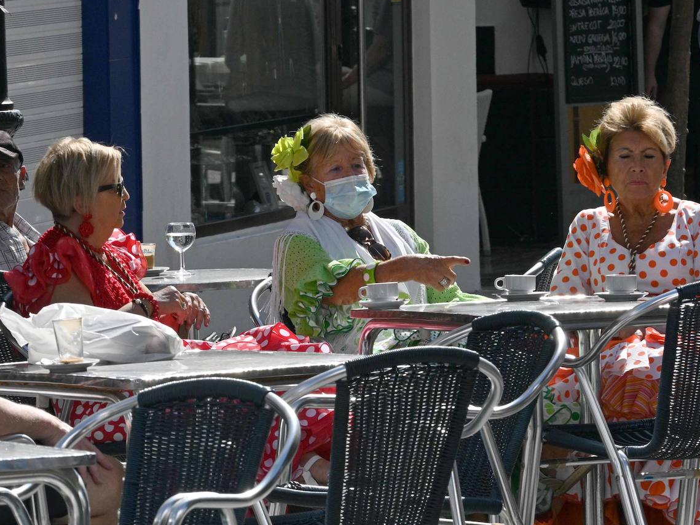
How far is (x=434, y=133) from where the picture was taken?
22.1 meters

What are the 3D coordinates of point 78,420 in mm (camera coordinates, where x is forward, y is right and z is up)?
(7747, -731, -425)

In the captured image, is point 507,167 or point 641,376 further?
point 507,167

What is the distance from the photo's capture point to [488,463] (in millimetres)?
7174

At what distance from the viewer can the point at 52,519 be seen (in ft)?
21.3

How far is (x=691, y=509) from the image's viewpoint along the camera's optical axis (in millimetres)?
8322

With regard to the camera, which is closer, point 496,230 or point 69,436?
point 69,436

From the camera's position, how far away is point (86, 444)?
590 cm

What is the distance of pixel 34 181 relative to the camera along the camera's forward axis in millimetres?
8959

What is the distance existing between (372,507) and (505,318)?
1.51m

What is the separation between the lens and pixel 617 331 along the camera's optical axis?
7.84 m

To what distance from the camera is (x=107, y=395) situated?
6.33m

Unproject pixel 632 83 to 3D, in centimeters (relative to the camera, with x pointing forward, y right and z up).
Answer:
(2698, 266, 168)

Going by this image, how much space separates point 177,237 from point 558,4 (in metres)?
15.1

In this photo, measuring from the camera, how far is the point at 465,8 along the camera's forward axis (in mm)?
22135

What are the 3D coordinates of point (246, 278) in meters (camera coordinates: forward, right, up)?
(11.57, -0.42, -0.07)

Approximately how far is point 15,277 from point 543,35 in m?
20.4

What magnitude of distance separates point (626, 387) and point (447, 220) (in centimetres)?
1343

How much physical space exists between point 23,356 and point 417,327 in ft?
3.88

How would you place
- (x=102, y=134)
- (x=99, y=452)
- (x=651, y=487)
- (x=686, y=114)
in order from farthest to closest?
(x=686, y=114) → (x=102, y=134) → (x=651, y=487) → (x=99, y=452)

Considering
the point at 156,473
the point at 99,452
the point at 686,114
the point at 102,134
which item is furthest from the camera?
the point at 686,114

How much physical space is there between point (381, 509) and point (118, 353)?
1.46 meters

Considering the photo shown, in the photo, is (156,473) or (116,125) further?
(116,125)
